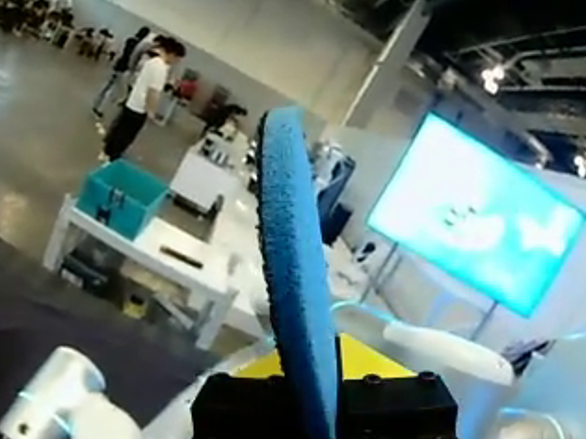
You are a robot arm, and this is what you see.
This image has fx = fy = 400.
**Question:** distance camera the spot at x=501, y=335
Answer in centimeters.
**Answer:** 292.9 centimeters

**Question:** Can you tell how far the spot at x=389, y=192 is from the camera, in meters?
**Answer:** 1.899 meters

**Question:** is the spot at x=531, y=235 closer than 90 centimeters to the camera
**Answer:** No

